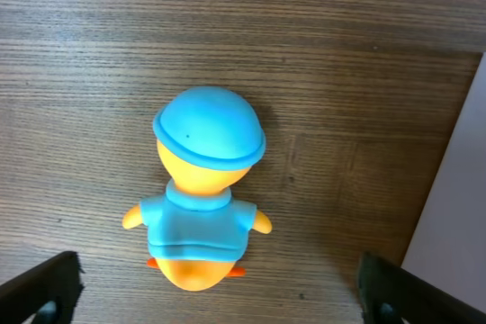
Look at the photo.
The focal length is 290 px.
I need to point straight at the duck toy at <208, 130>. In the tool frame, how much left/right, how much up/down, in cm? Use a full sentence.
The alignment correction needed for the duck toy at <208, 130> in gripper coordinates is 0.4 centimetres to the left and 3.0 centimetres up.
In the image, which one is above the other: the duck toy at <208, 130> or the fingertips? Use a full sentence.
The duck toy at <208, 130> appears above the fingertips in the image.
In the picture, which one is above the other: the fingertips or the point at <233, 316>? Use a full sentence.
The fingertips appear above the point at <233, 316> in the picture.
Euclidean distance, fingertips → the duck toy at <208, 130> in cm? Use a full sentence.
The gap from the gripper tips to the duck toy at <208, 130> is around 5.5 centimetres.
